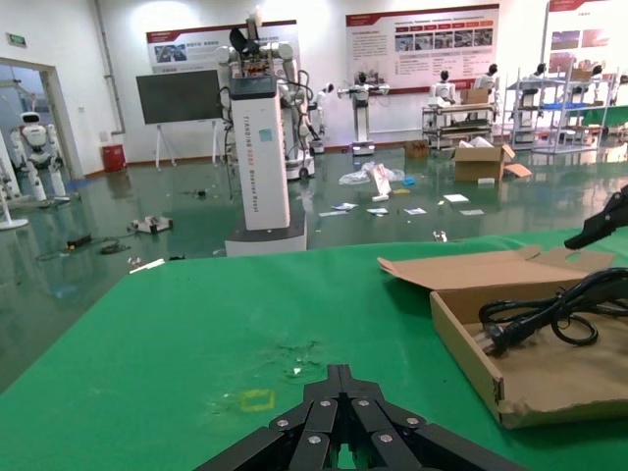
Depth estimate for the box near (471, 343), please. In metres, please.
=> 0.39 m
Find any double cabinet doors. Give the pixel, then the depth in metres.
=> I can't find the double cabinet doors in this picture.
